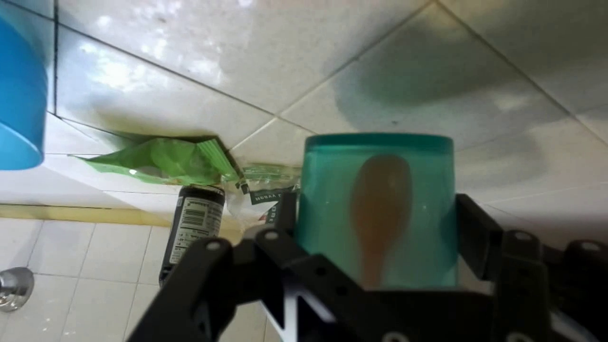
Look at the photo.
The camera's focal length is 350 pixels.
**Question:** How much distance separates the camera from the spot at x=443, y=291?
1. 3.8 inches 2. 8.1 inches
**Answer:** 1

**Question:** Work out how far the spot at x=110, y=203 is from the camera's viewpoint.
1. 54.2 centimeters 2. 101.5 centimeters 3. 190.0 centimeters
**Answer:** 1

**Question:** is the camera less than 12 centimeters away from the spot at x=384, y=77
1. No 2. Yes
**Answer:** 1

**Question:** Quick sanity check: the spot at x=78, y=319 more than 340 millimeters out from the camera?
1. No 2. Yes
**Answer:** 2

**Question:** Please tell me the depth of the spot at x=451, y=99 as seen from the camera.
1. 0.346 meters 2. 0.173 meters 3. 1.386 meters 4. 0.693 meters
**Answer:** 2

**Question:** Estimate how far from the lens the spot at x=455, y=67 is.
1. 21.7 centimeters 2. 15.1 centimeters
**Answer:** 2

